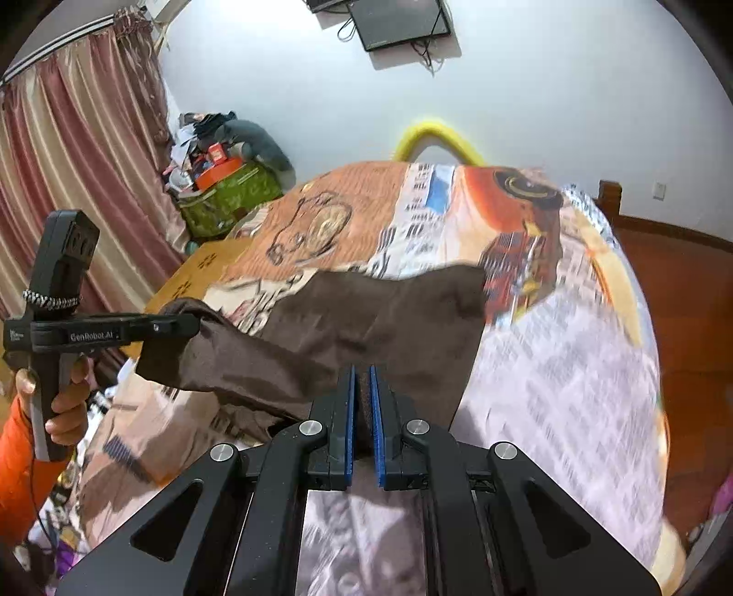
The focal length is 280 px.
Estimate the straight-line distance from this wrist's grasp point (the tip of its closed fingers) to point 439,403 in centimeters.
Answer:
10.0

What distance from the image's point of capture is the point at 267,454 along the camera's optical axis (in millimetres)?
65

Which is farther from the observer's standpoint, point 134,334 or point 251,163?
point 251,163

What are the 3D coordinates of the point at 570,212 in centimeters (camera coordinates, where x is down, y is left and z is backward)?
(-16.7, -38.4, -38.1)

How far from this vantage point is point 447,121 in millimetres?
1034

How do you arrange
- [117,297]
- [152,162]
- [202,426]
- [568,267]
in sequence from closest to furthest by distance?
[202,426] < [568,267] < [117,297] < [152,162]

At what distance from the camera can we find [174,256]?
1467 millimetres

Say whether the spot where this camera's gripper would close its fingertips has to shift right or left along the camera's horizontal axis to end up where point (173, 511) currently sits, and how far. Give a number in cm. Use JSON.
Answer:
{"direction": "left", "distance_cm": 4.5}

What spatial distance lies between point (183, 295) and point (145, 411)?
0.47 m

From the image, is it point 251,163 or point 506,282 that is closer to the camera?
point 506,282

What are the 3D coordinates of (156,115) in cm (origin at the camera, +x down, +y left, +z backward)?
(-131.3, 139.2, -124.9)

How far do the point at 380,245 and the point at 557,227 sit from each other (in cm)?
30.6

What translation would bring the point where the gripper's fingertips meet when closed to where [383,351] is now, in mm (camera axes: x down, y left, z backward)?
(5, -23, -118)

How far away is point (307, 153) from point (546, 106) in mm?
1278

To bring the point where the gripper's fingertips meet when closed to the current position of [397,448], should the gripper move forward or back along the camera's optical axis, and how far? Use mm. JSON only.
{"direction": "back", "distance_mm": 58}

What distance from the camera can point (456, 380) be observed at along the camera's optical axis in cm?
21.0

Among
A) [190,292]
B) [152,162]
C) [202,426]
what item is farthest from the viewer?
[152,162]

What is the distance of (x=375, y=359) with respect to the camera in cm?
24.4

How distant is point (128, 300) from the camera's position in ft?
4.01

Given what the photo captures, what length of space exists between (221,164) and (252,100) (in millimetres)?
449

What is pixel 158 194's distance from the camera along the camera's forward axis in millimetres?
1392

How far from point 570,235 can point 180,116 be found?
225.7cm

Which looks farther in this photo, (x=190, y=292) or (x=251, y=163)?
(x=251, y=163)

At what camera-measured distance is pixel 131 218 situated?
4.010 feet

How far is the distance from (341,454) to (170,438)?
286mm

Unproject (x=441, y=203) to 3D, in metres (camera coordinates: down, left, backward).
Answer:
(-0.197, -0.164, -0.506)

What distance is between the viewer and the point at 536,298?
0.24 meters
